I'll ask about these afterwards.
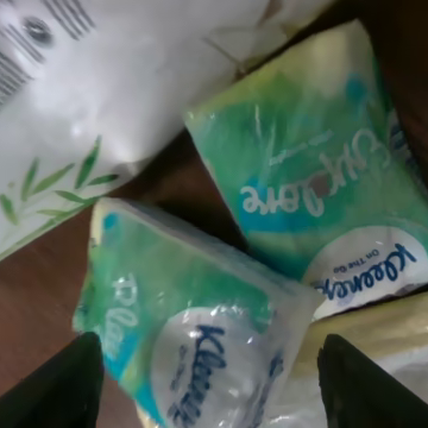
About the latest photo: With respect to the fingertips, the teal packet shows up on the right side of the frame.
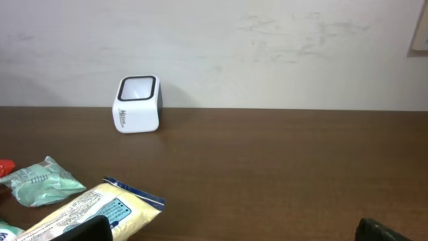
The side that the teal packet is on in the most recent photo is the left.
